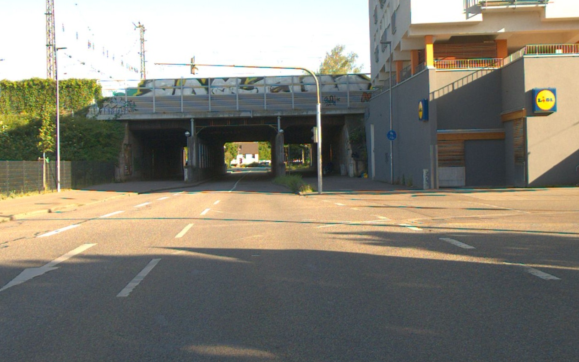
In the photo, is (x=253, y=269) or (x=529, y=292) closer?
(x=529, y=292)

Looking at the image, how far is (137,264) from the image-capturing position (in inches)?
435

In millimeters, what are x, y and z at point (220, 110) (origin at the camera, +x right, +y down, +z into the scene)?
(-6225, -6099, 66439)

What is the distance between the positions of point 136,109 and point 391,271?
192 ft

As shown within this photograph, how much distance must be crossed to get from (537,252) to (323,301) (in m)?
5.28

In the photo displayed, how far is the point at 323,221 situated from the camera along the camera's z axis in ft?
59.6

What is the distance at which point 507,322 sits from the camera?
718 centimetres

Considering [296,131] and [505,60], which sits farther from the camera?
[296,131]

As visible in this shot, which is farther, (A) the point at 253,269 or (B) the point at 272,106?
(B) the point at 272,106

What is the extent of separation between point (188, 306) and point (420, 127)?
31329 mm

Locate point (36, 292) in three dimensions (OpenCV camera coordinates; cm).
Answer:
(-311, 130, 905)

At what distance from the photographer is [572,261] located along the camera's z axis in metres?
10.9

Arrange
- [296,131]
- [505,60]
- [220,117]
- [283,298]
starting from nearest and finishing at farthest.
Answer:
[283,298]
[505,60]
[220,117]
[296,131]

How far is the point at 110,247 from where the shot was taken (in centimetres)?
1359

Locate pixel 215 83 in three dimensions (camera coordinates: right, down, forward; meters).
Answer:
(-6.70, -8.44, 66.47)

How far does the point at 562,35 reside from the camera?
1532 inches

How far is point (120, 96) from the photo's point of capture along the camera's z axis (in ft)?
217

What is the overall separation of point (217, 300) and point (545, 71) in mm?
27747

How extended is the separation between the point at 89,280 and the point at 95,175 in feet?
148

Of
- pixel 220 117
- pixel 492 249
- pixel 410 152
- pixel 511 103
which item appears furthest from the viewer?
pixel 220 117

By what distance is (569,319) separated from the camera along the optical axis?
24.0ft

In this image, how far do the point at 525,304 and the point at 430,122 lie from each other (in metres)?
28.5

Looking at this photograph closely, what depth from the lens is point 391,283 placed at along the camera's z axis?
9.27 metres
